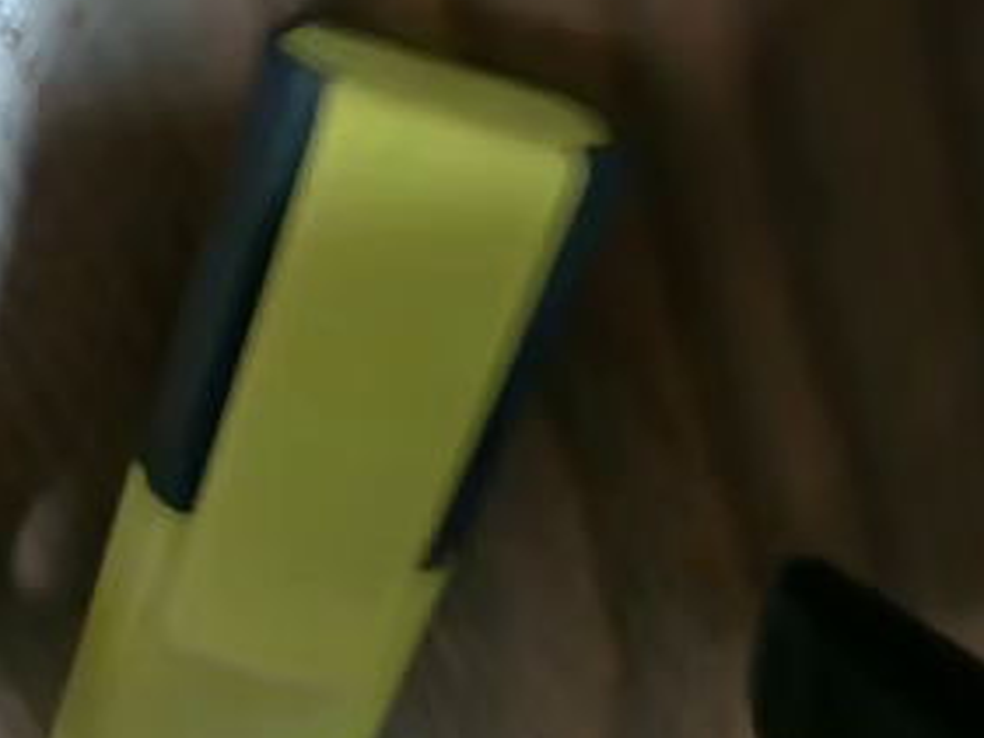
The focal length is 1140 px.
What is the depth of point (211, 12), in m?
0.078
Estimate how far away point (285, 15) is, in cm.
7.8
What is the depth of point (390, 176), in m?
0.068
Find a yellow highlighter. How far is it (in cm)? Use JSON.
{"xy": [425, 180], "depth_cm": 6.9}
